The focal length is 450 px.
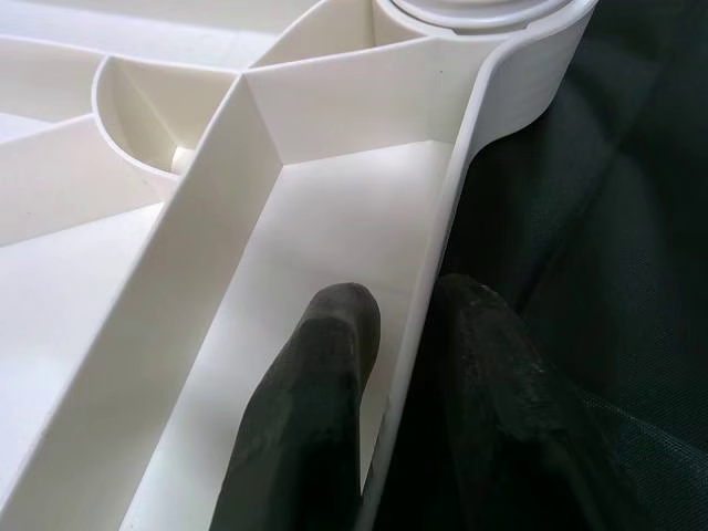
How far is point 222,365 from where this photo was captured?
123 mm

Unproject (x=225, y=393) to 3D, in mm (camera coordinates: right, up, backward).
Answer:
(-36, -35, -119)

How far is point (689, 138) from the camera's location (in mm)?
120

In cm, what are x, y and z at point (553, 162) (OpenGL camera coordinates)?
(5.3, 2.7, -12.2)

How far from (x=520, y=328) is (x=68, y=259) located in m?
0.146

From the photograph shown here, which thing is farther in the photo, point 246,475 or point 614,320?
point 614,320

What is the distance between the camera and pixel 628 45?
0.133 metres

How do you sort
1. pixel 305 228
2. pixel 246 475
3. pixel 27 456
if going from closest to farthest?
1. pixel 246 475
2. pixel 27 456
3. pixel 305 228

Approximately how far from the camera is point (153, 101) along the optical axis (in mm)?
142

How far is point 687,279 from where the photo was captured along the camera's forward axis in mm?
103

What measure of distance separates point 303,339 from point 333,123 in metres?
0.085

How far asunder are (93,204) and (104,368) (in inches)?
2.96

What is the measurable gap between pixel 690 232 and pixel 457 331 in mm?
76

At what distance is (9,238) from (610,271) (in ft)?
0.611

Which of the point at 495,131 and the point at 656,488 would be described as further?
the point at 495,131

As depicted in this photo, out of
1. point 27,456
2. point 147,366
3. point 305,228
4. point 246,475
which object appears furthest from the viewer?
point 305,228

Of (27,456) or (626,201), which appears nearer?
(27,456)

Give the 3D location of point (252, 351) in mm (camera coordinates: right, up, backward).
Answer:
(-29, -24, -124)

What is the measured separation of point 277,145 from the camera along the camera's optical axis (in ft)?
0.481

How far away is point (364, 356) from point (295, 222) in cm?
6.9

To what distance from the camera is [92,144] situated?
0.430 ft

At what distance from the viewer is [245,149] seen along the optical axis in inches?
5.25

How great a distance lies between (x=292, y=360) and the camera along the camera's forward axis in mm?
67
